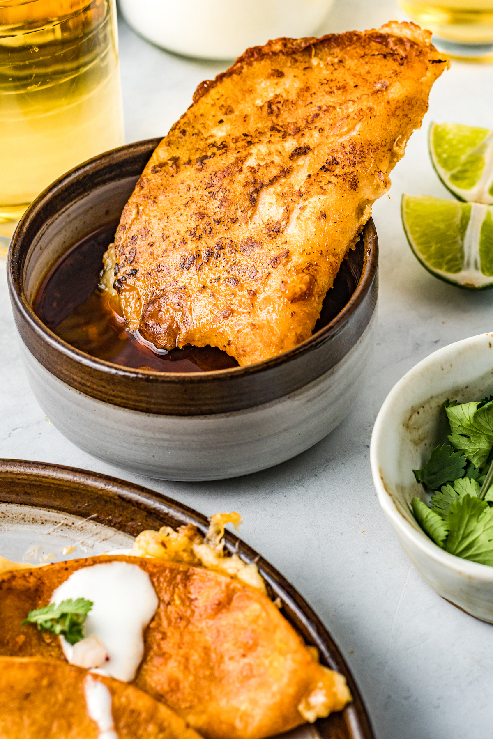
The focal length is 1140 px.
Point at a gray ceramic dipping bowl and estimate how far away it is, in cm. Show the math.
Location: (180, 402)
Opposite edges: (8, 269), (327, 432)
Size in the image = √((327 - 8)² + (432 - 269)²) = 358 px
True size ≈ 11.1 cm
Depth = focal length × true size / size in the image = 1140 × 11.1 / 358 = 35.3 cm
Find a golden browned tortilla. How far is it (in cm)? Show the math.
Location: (267, 188)
Opposite edges: (146, 338), (403, 25)
Size in the image = √((403 - 146)² + (338 - 25)²) = 405 px
True size ≈ 13.7 cm
Depth = focal length × true size / size in the image = 1140 × 13.7 / 405 = 38.6 cm
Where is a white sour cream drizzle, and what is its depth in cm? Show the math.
Location: (114, 612)
Opposite edges: (100, 565), (130, 680)
Size in the image = √((130 - 100)² + (680 - 565)²) = 119 px
True size ≈ 3.2 cm
Depth = focal length × true size / size in the image = 1140 × 3.2 / 119 = 30.7 cm
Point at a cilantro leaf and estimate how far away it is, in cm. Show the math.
Location: (62, 618)
Opposite edges: (22, 621), (86, 616)
Size in the image = √((86 - 22)² + (621 - 616)²) = 64 px
True size ≈ 1.7 cm
Depth = focal length × true size / size in the image = 1140 × 1.7 / 64 = 30.3 cm
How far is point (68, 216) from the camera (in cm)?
40.2
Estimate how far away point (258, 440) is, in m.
0.350
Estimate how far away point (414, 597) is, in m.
0.350
